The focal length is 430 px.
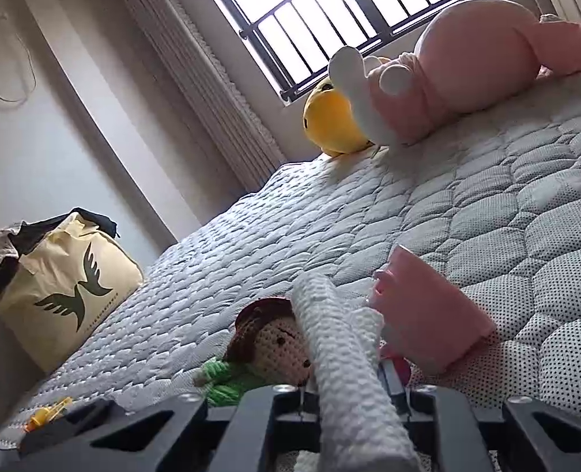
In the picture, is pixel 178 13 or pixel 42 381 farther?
pixel 178 13

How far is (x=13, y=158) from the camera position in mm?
1668

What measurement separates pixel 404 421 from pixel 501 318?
0.594 feet

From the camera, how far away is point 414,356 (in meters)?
0.216

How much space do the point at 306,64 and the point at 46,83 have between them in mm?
1430

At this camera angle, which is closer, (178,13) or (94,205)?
(94,205)

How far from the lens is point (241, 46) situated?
2.315m

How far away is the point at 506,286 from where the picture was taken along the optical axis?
0.260m

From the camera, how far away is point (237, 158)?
258.0 centimetres

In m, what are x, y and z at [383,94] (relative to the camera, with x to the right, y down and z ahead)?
(0.161, -0.259, 0.735)

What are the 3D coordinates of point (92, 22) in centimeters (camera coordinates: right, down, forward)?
(-127.5, -134.1, 224.6)

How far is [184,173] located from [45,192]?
0.888 meters

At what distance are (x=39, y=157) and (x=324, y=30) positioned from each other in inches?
62.52

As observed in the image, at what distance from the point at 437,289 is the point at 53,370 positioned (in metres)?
1.435

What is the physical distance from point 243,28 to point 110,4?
99.4 centimetres

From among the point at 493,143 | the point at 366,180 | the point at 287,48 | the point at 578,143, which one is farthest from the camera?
the point at 287,48

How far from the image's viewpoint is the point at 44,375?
1334mm

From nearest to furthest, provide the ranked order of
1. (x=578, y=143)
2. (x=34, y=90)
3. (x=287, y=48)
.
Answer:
(x=578, y=143) < (x=34, y=90) < (x=287, y=48)

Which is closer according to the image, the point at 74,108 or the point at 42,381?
the point at 42,381

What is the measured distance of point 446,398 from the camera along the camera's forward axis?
0.280 ft

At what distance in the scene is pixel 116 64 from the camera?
2314 mm

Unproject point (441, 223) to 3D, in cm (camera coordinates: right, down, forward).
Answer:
(15.0, -1.4, 41.1)

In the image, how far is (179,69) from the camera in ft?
8.072
